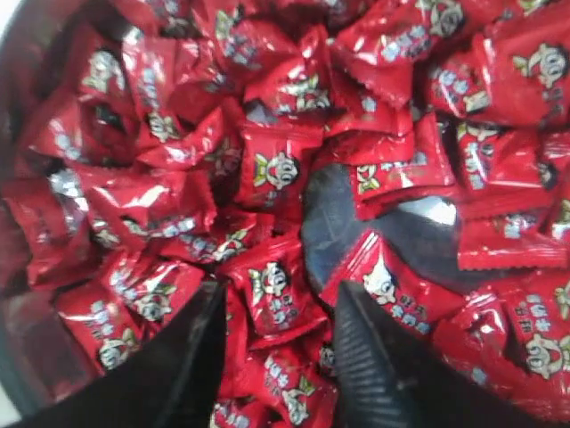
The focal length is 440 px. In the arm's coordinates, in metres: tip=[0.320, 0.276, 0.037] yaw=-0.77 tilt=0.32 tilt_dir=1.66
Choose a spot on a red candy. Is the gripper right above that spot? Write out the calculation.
Red candy: at (95, 316)
Spot straight below the gripper: (305, 269)
Error right in the picture ≈ -0.075 m
Error up in the picture ≈ -0.019 m
Picture right, in the arm's axes = (cos(yaw), sin(yaw)) = (cos(-0.77), sin(-0.77)) = (0.718, -0.696)
Picture up, in the arm's axes = (-sin(yaw), cos(yaw)) = (0.696, 0.718)
Move = error right × picture right + error up × picture up = -0.075 × (0.718, -0.696) + (-0.019) × (0.696, 0.718) = (-0.067, 0.039) m
New position = tip + move = (0.320, 0.276) + (-0.067, 0.039) = (0.253, 0.315) m
Length of the move = √((-0.067)² + 0.039²) = 0.078 m
Lined up (within 0.02 m)? 0.078 ≥ 0.02, so no
